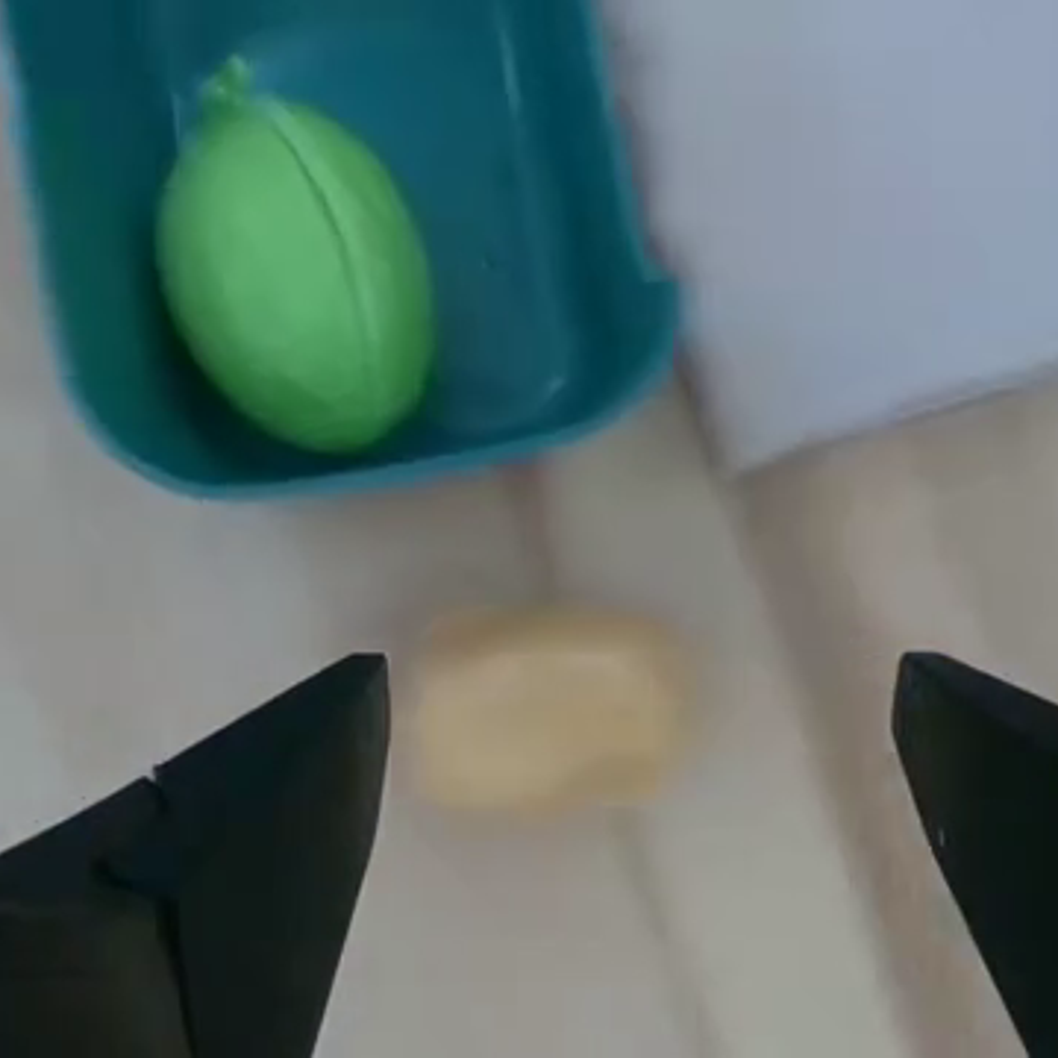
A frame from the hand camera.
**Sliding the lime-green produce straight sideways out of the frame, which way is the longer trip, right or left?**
Right.

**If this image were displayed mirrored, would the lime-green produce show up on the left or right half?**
Right.

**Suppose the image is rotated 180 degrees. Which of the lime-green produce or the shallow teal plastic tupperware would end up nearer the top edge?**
The lime-green produce.

